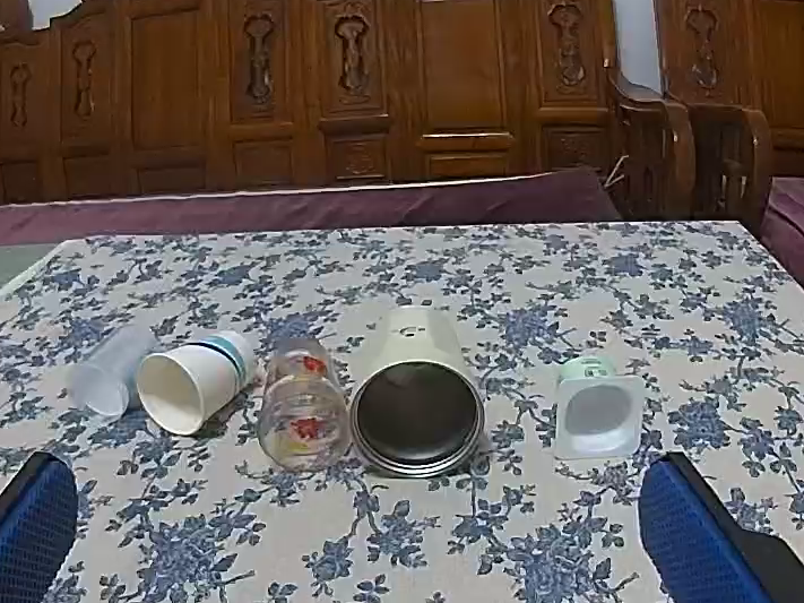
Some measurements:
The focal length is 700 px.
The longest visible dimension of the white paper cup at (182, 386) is 10.1 centimeters.
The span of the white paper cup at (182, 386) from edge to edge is 6.1 centimeters.
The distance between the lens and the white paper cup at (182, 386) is 52.7 centimeters.
